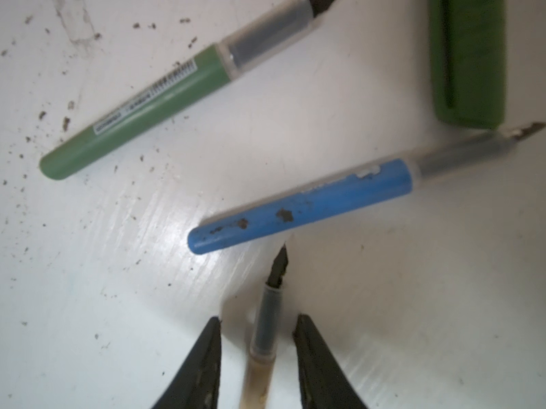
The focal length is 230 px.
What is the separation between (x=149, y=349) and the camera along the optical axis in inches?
4.08

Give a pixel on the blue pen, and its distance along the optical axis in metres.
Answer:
[303, 205], 0.079 metres

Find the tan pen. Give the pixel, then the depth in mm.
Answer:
[265, 333], 95 mm

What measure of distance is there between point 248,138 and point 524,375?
13.9 centimetres

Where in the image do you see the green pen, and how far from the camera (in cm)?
(143, 106), 7.4 cm

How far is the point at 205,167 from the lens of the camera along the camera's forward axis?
0.086 m

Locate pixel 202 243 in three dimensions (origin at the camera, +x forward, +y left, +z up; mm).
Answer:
(83, 26, -13)

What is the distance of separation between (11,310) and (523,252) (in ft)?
0.710

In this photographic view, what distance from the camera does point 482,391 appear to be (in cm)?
10.0

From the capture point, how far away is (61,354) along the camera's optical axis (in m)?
0.106

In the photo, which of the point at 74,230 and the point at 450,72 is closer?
the point at 450,72

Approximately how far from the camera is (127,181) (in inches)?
3.48

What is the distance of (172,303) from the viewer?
99mm

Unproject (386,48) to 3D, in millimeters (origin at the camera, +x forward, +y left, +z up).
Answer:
(77, -37, 48)

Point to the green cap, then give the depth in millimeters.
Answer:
(467, 60), 70 millimeters

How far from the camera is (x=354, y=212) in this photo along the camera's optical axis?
88 millimetres

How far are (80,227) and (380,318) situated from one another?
129 mm

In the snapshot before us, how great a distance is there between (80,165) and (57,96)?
27 millimetres

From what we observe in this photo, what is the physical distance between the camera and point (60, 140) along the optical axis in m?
0.086
